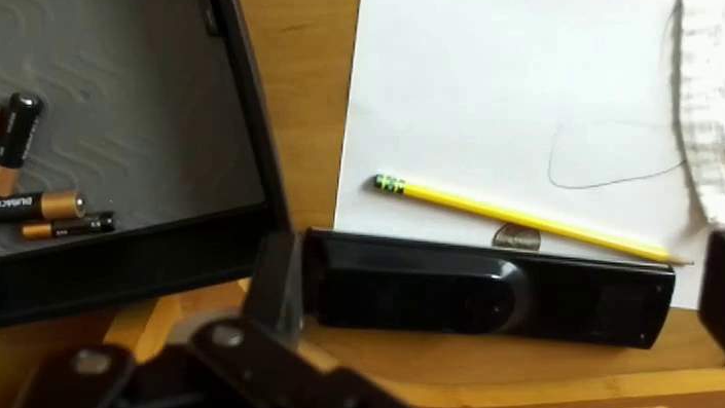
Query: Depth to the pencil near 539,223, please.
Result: 38.2 cm
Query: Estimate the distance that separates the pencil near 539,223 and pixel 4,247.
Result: 26.3 cm
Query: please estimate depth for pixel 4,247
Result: 36.8 cm
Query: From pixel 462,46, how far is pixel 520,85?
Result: 3.4 cm
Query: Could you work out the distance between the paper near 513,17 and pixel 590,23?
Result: 3.5 cm
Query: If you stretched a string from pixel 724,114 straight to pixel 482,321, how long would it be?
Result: 15.3 cm
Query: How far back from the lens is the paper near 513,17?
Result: 33.8 cm
